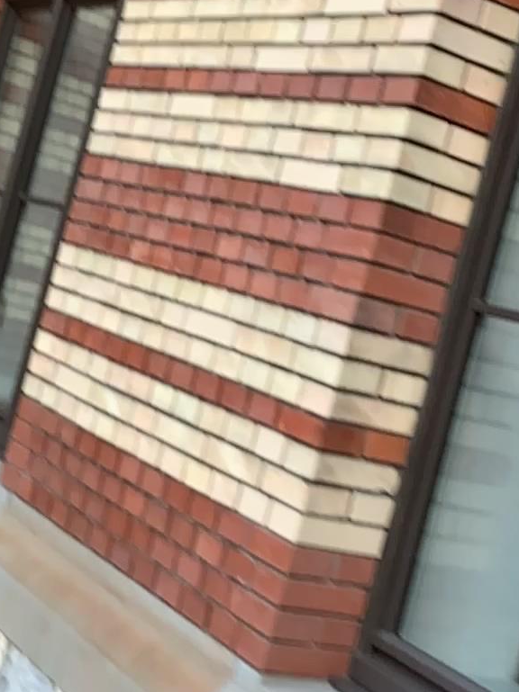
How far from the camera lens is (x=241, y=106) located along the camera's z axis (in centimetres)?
366

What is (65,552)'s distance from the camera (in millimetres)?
3961

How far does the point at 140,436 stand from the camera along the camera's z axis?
12.3 ft

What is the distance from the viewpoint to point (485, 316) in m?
3.34

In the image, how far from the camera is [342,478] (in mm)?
3167

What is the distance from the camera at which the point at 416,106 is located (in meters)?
3.15

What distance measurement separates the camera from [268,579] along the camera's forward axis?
3.23 m

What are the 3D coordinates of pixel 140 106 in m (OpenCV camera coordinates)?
(-0.34, -0.69, 4.09)

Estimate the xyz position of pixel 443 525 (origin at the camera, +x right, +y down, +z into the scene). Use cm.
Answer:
(43, 41, 341)

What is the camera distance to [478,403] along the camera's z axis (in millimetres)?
3389

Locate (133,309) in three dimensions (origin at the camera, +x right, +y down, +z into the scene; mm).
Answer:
(-342, -101, 3900)

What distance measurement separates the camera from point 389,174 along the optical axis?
3173 millimetres
